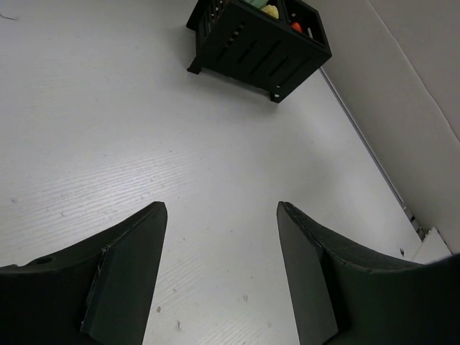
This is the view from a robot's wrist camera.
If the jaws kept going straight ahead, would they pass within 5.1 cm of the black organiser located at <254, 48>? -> nope
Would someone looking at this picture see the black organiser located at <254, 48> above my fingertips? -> yep
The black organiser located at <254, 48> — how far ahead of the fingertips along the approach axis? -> 32.0 cm
